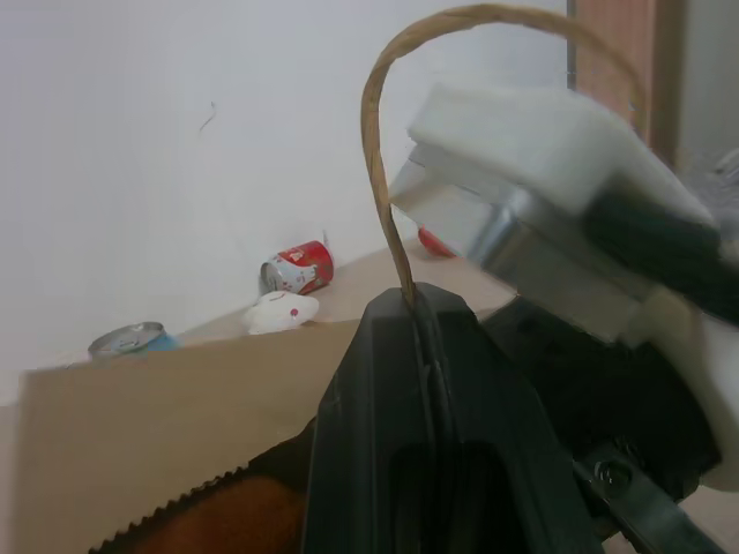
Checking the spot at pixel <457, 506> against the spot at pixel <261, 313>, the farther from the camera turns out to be the spot at pixel <261, 313>.
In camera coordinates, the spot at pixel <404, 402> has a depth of 6.2 centimeters.
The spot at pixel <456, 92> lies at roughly 8.4 centimeters from the camera.
